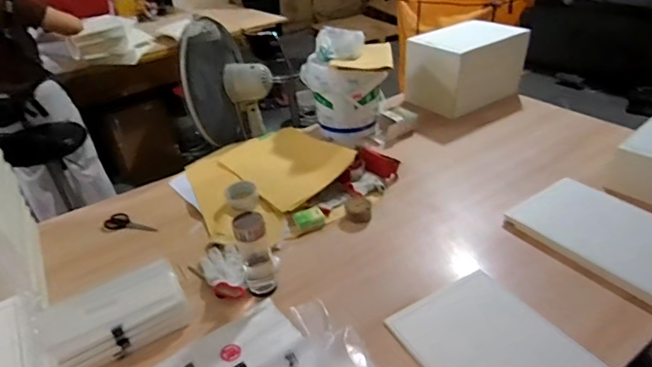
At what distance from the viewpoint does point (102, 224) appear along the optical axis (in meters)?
1.251

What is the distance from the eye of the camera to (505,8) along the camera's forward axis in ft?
6.951

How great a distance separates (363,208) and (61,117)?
182.8 cm

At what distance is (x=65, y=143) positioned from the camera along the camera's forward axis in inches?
80.35

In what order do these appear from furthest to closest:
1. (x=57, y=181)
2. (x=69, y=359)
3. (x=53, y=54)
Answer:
1. (x=53, y=54)
2. (x=57, y=181)
3. (x=69, y=359)

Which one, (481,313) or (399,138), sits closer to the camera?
(481,313)

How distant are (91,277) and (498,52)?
4.689 feet

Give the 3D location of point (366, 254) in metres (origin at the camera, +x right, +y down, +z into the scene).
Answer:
(0.103, 0.179, 1.081)

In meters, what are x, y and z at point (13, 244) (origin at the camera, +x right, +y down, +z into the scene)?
(-0.632, 0.127, 0.886)

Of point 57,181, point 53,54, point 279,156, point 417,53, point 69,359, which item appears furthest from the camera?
point 53,54

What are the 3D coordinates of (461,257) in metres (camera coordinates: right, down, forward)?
(0.335, 0.185, 1.059)

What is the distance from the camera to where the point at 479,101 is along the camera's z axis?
1629 millimetres

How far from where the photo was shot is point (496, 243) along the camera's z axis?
1.077 meters

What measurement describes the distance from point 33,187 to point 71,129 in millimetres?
606

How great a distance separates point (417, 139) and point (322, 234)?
20.82 inches

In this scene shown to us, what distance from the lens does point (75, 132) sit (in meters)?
2.076

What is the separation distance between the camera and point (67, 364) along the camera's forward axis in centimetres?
76.7

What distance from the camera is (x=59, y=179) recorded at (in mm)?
2035

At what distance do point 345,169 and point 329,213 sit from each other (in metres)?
0.140

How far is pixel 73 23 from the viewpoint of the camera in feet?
7.099

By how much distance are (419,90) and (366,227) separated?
0.773m

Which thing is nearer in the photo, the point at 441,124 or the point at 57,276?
the point at 57,276
